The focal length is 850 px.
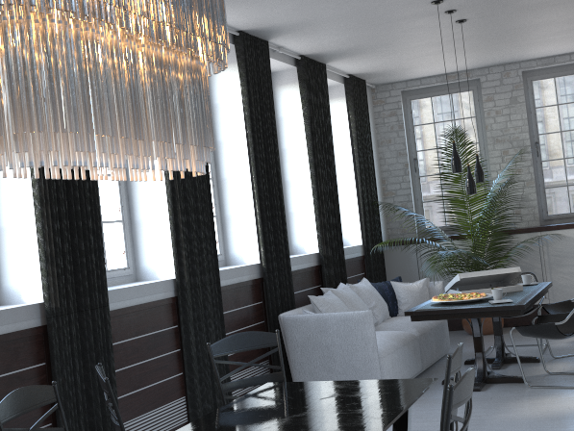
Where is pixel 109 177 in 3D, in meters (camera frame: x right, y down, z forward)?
(-1.32, -0.28, 6.24)

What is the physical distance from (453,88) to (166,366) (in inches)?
270

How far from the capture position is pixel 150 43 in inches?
95.9

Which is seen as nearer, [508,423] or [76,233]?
[76,233]

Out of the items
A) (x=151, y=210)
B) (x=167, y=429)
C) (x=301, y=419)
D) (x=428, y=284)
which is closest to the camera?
(x=301, y=419)

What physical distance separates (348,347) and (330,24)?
9.69 ft

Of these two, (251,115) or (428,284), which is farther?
(428,284)

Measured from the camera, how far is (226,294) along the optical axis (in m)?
7.01

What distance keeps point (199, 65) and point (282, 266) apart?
5.26 meters

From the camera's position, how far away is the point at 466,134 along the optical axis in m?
11.0

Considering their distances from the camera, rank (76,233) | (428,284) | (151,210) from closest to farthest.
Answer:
(76,233) < (151,210) < (428,284)

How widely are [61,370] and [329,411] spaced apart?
193 cm

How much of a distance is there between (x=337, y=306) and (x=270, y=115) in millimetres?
1896

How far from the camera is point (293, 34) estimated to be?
805 centimetres

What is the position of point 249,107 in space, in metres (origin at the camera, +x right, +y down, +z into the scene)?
(-0.34, -0.97, 7.66)

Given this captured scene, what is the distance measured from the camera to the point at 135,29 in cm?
239

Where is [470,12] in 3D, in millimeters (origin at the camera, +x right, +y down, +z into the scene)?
(1693, -1886, 8064)

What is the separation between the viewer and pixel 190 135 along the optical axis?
2.60m

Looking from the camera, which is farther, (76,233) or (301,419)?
(76,233)

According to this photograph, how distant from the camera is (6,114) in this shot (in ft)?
6.51

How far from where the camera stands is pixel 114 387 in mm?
5310

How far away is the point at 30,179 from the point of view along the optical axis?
4.86 m

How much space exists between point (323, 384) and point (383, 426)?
1012 mm
